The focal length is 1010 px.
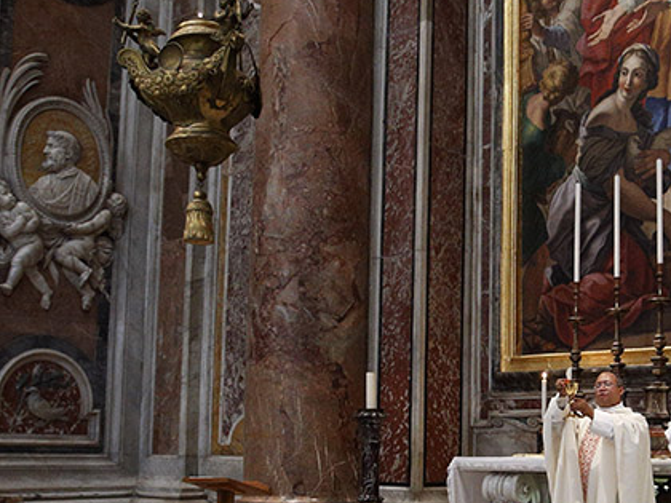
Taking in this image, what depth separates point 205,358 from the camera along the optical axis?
10099mm

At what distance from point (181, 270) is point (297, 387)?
2936 mm

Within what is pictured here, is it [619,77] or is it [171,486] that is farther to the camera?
[171,486]

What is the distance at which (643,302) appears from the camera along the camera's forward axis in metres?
7.28

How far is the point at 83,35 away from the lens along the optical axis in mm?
10286

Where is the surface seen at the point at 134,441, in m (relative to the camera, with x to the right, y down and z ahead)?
(-1.92, 1.87, 10.16)

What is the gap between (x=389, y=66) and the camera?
8879mm

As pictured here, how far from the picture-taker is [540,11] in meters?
8.47

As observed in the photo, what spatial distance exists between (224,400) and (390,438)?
7.38ft

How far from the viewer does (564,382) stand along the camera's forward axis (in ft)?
17.3

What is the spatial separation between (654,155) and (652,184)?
0.22m

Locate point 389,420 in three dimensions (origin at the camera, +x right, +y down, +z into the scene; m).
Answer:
(0.44, 1.38, 8.21)

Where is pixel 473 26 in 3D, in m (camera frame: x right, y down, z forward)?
(1.24, -1.99, 9.08)

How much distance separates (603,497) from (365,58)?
451 cm

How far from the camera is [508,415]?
26.5 feet

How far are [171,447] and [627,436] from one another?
5.74 metres

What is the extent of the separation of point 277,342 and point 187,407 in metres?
2.54

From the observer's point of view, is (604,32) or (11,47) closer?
(604,32)

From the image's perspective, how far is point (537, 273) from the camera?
26.5 ft

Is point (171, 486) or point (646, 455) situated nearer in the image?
point (646, 455)

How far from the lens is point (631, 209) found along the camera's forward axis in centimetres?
749

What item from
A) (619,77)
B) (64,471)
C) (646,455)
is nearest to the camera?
(646,455)

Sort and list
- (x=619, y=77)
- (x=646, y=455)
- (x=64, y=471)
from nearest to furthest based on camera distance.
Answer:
(x=646, y=455), (x=619, y=77), (x=64, y=471)
